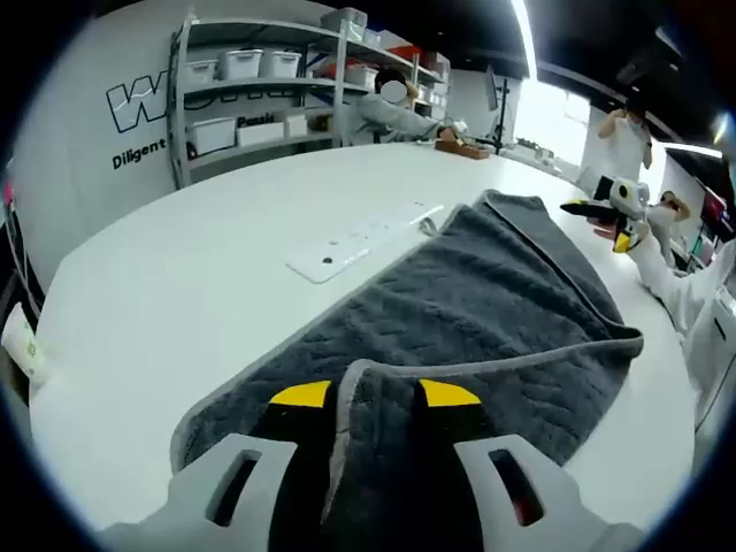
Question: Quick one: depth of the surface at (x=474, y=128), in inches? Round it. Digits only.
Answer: 180

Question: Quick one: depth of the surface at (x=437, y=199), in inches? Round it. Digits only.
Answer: 18

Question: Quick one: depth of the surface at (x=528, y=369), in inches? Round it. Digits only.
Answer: 6

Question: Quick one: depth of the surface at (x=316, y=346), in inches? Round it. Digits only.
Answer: 6

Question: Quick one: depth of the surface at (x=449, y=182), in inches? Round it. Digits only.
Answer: 23

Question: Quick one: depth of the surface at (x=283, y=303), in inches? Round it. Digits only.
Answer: 8

